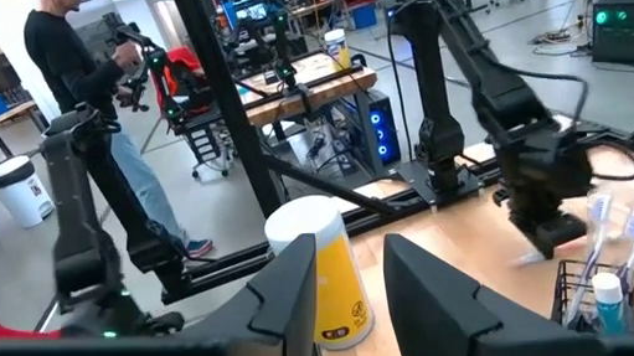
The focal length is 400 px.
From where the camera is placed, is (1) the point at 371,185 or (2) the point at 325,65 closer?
(1) the point at 371,185

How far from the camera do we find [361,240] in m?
0.82

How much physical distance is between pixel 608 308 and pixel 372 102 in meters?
2.30

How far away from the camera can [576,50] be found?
3824mm

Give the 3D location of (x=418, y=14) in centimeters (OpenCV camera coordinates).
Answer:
(17.0, -27.3, 67.3)

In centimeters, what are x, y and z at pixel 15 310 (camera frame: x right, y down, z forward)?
(-202.8, 89.3, 267.2)

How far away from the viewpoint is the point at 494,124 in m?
0.58

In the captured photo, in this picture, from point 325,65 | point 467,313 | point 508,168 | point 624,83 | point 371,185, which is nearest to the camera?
point 467,313

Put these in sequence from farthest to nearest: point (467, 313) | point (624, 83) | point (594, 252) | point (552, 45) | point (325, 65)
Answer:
point (552, 45), point (624, 83), point (325, 65), point (594, 252), point (467, 313)

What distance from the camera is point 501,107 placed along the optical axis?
0.56 meters

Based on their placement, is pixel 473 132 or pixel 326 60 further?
pixel 473 132

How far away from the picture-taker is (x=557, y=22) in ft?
15.12

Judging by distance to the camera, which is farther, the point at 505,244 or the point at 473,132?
the point at 473,132

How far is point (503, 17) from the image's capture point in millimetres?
5560

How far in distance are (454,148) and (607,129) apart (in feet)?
1.18

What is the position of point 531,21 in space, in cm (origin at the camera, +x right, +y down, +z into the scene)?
(267.1, -194.6, 500.2)

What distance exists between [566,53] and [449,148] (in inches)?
150.14

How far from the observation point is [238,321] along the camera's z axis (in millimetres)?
61

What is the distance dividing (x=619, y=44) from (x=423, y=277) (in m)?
4.09

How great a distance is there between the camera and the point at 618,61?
3.27 meters

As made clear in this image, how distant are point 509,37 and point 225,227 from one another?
4012 millimetres

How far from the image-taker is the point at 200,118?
83.63 inches

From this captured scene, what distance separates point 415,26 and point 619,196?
0.47 metres
